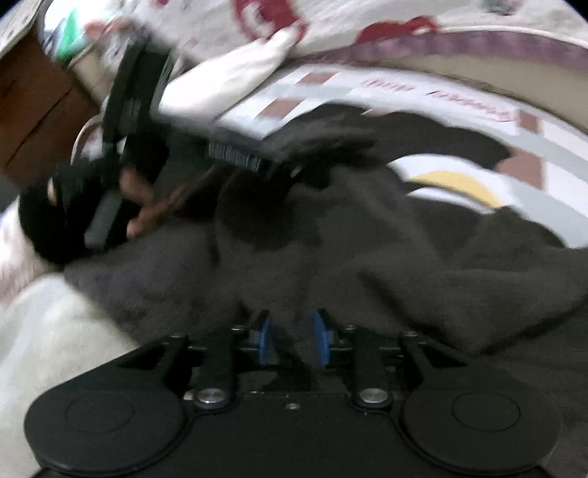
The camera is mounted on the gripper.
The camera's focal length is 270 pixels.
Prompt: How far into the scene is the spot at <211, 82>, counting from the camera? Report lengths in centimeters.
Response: 51

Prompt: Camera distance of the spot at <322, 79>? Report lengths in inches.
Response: 20

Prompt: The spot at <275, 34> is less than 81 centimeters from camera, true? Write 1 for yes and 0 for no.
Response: 1

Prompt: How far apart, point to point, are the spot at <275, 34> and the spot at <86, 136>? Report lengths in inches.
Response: 25

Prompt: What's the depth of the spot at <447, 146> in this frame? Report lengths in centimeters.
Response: 31

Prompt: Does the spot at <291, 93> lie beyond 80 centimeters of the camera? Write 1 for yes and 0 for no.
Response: 0

